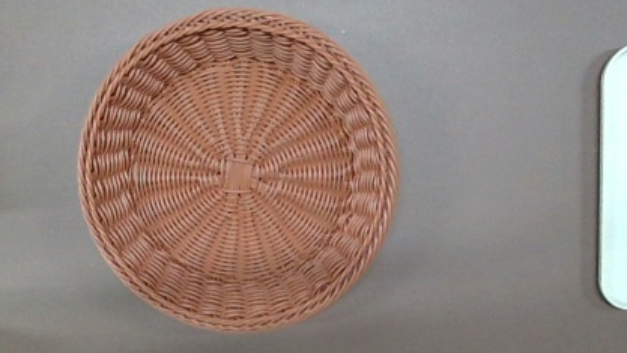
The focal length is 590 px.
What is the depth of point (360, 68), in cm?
50.8
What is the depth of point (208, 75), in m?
0.556
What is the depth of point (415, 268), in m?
0.604
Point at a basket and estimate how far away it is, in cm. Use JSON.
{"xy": [236, 153], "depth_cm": 57.2}
